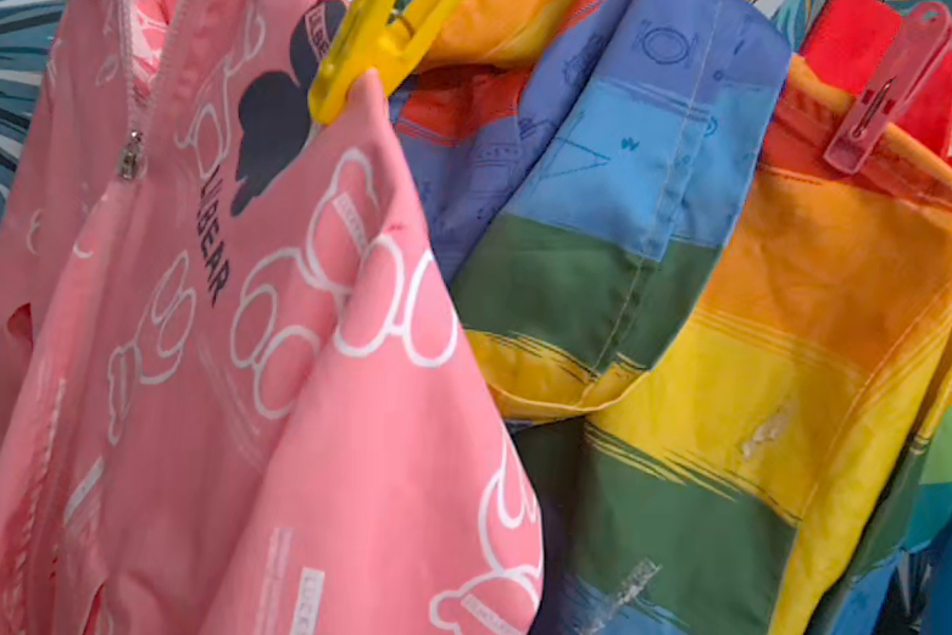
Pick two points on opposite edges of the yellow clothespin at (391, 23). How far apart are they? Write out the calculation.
Actual size ≈ 2.2 cm
Opposite edges: (351, 4), (430, 43)
Apparent size = √((430 − 351)² + (43 − 4)²) = 88 px
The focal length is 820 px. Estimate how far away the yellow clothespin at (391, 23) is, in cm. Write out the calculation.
Distance from the camera = focal length × actual size ÷ apparent size = 820 × 2.2 ÷ 88 = 20.5 cm
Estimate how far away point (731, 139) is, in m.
0.301
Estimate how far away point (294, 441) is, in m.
0.192
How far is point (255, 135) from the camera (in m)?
0.239
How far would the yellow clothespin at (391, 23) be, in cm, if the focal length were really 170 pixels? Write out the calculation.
Distance from the camera = focal length × actual size ÷ apparent size = 170 × 2.2 ÷ 88 = 4.3 cm
